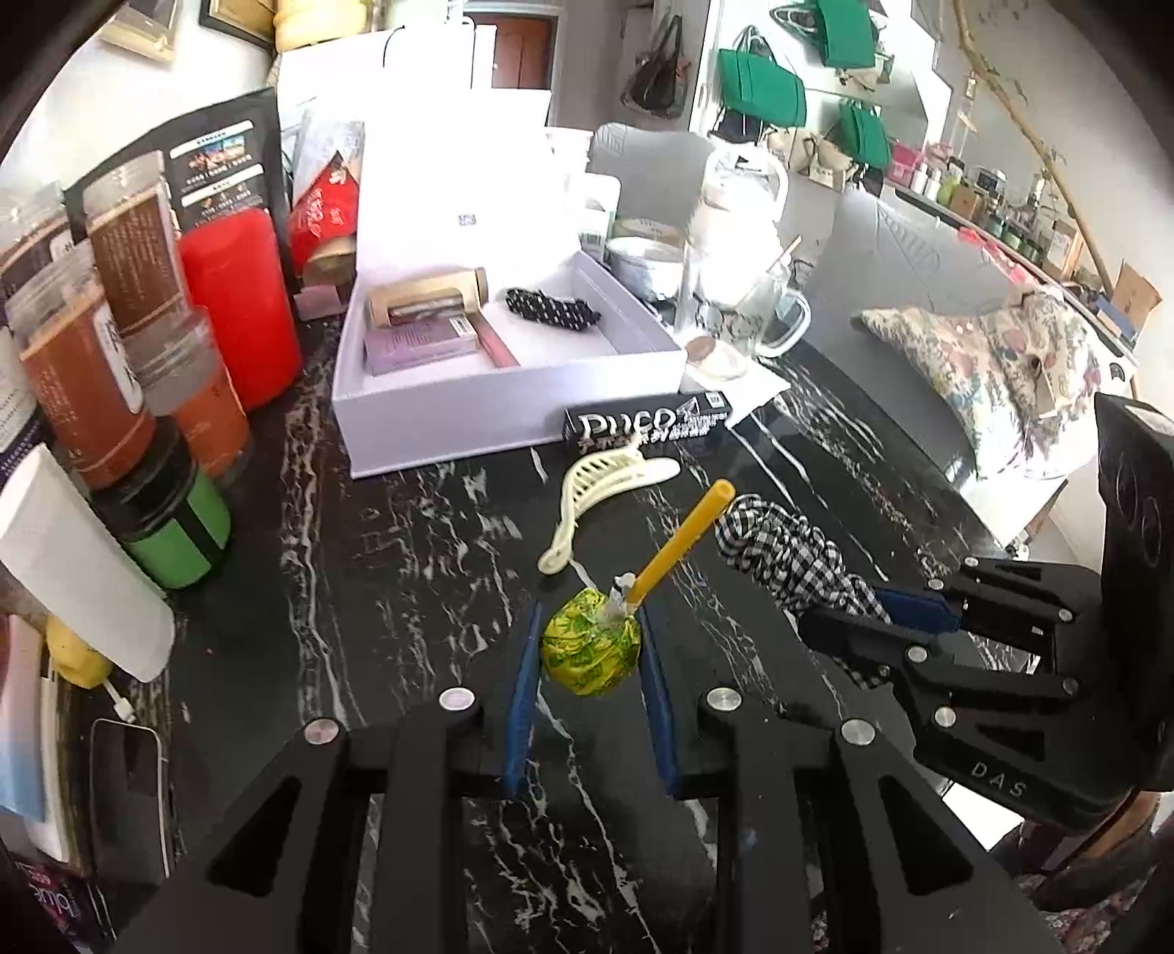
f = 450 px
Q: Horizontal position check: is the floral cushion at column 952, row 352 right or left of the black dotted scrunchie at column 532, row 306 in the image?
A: right
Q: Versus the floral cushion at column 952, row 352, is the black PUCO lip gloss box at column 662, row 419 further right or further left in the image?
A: left
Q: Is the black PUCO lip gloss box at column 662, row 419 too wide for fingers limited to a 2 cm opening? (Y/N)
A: Y
